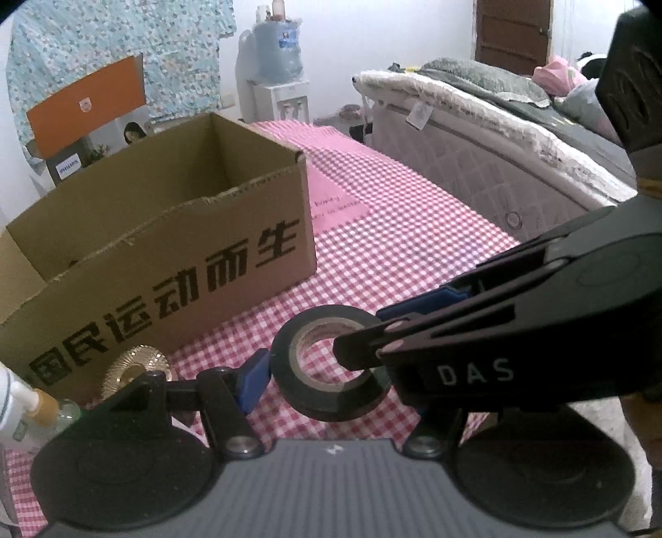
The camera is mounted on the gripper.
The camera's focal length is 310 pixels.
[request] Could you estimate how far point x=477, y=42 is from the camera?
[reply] 203.8 centimetres
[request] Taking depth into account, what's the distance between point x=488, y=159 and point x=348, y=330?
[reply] 52.0 centimetres
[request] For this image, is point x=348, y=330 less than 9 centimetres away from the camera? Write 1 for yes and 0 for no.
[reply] 0
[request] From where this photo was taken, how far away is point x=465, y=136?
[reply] 52.6 centimetres
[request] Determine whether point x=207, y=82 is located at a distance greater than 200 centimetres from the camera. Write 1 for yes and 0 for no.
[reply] 0
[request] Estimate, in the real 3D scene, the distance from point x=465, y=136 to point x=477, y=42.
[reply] 274.0 centimetres
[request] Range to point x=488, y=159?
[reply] 50.9 centimetres
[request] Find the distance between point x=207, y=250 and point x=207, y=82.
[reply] 174.2 centimetres
